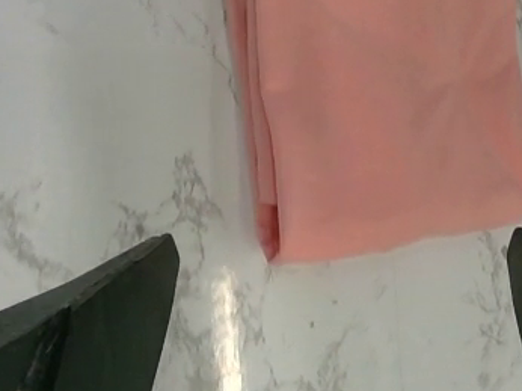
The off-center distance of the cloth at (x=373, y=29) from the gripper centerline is 21 mm right.
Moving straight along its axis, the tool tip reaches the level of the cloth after 253 mm.
